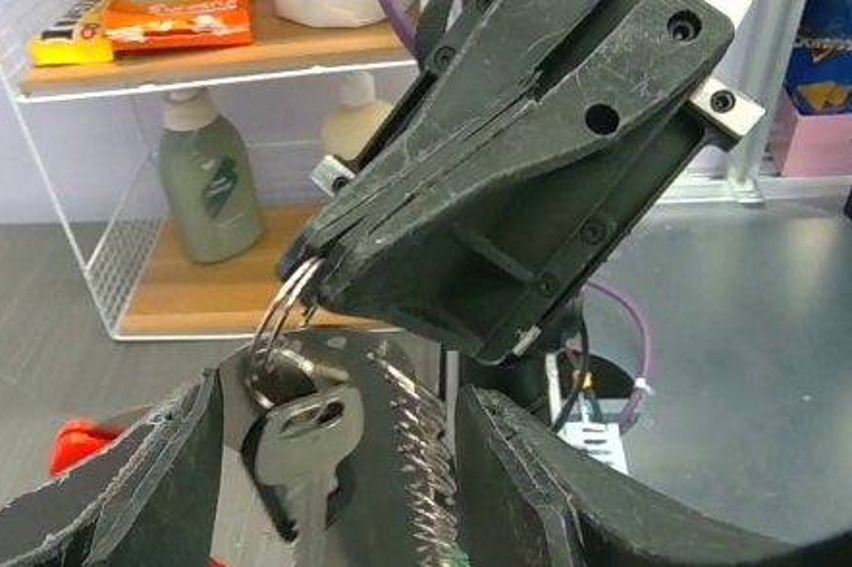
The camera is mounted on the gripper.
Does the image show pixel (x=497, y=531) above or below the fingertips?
Pixel (x=497, y=531) appears below the fingertips in the image.

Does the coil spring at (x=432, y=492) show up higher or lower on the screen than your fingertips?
The coil spring at (x=432, y=492) is lower in the camera image.

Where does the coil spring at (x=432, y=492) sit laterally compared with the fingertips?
Something like 0.019 m right.

